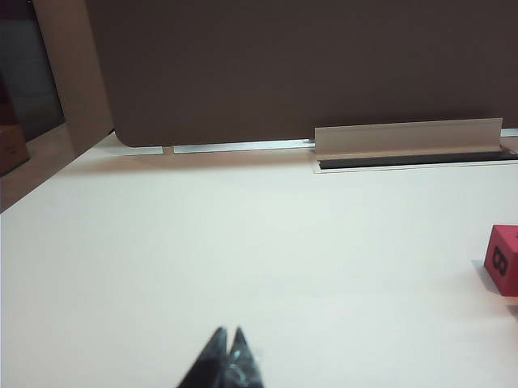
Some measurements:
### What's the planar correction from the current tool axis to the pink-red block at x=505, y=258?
23.1cm to the right and 14.0cm down

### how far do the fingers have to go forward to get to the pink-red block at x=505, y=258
21.1cm

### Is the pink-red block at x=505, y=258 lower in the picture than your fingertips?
no

